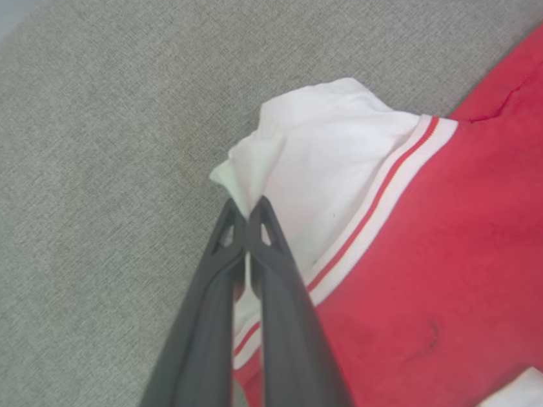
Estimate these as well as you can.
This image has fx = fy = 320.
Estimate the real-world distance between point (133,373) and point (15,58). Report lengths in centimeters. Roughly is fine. About 20 centimeters.
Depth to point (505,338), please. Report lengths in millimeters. About 178 millimeters.
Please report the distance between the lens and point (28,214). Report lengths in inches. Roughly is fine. About 7 inches.
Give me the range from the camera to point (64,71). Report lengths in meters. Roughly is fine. About 0.18 meters.
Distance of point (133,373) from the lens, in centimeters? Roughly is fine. About 17 centimeters.
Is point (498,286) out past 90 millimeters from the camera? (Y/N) Y.
